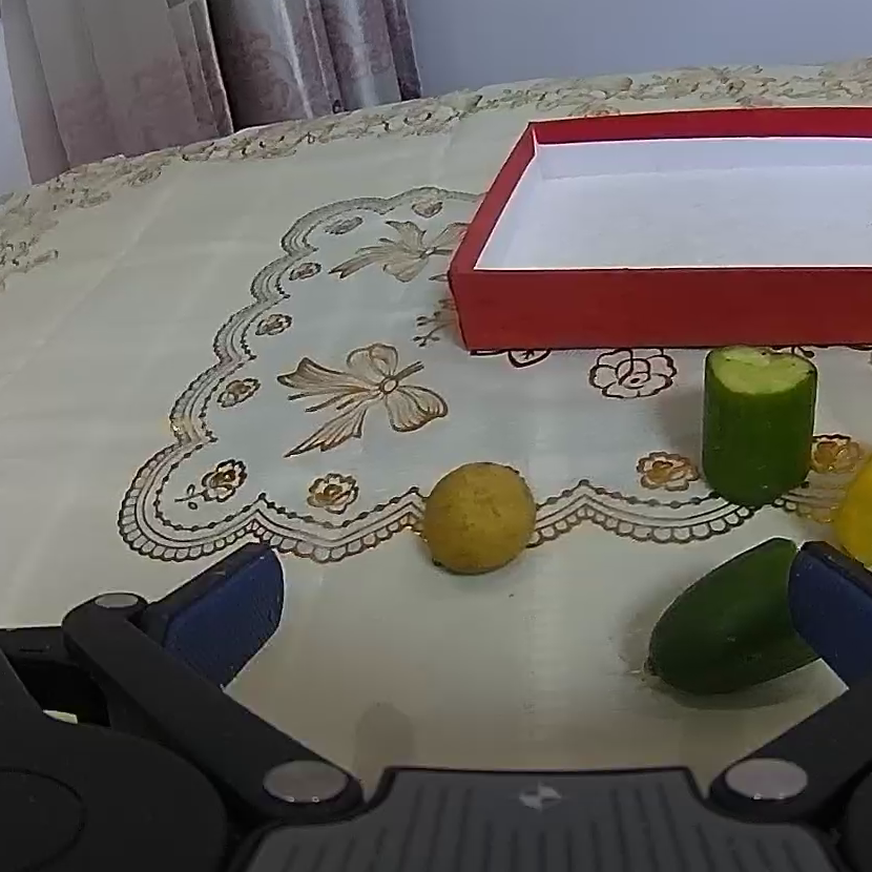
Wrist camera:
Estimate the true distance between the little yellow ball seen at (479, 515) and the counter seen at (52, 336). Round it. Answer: Approximately 30 centimeters.
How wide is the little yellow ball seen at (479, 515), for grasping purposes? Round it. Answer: My estimate is 3 centimeters.
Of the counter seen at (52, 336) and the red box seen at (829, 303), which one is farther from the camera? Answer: That would be the counter.
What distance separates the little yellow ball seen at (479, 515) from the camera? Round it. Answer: 20 centimeters from the camera.
